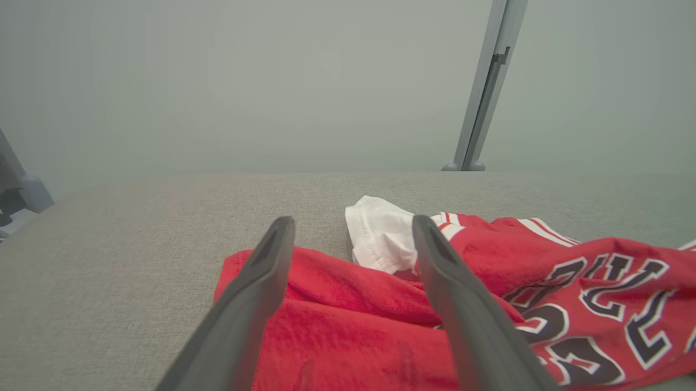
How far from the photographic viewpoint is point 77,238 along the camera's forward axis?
0.285 m

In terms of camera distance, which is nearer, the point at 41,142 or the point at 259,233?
the point at 259,233

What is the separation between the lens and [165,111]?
0.595 m

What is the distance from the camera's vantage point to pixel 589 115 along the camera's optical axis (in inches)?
27.08

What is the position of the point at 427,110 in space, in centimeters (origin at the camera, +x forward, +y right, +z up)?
(65.4, 17.6, 18.7)

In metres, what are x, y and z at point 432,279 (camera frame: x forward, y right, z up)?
(0.082, 0.024, -0.024)

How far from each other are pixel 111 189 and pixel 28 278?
0.158 metres

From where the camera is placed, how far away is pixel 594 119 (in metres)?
0.693

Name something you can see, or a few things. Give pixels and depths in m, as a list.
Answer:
- grey post [486,94]: 0.657 m

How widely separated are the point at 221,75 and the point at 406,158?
1.409 feet

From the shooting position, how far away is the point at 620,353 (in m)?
0.158

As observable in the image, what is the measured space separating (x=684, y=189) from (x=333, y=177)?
1.715 ft

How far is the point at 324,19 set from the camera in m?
0.542

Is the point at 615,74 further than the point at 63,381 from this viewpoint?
Yes

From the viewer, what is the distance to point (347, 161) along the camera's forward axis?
69.8 centimetres

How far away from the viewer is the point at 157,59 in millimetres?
545

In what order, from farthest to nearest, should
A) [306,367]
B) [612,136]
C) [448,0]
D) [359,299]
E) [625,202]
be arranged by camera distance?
[612,136]
[448,0]
[625,202]
[359,299]
[306,367]

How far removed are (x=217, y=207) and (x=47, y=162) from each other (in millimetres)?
581
